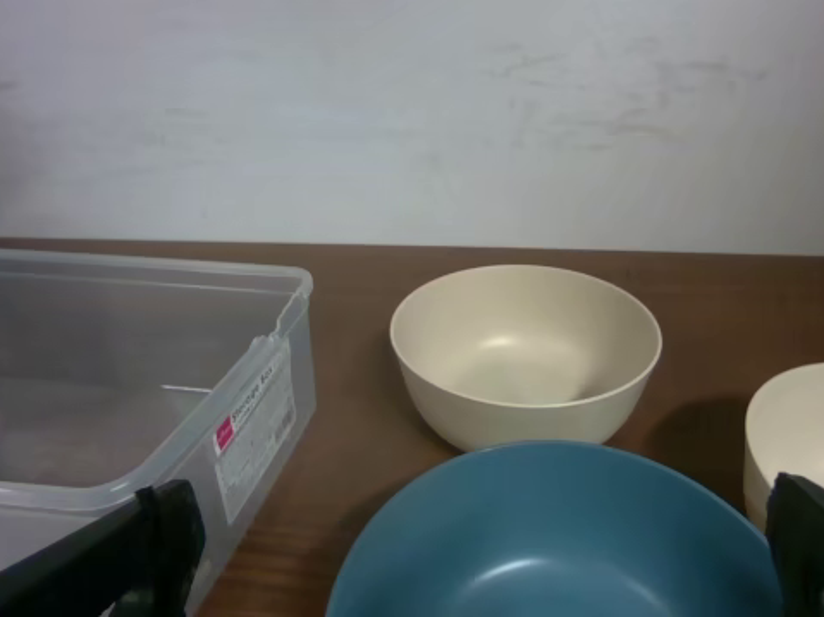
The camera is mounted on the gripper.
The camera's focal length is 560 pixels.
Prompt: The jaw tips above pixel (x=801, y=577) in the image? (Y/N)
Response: Y.

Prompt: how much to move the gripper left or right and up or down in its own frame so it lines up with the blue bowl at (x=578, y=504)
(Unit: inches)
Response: It's 2.0 inches to the right and 4.8 inches down.

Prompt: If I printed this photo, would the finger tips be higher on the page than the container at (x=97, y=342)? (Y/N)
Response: N.

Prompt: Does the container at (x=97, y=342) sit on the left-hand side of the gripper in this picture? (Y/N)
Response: Y

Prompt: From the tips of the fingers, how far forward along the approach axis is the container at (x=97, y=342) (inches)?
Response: 10.5 inches along the approach axis.

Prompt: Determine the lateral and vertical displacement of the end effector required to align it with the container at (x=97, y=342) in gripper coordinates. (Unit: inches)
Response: The alignment correction needed for the container at (x=97, y=342) in gripper coordinates is 10.3 inches to the left and 4.5 inches down.

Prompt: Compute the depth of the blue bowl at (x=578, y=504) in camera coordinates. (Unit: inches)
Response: It's roughly 10.3 inches from the lens.

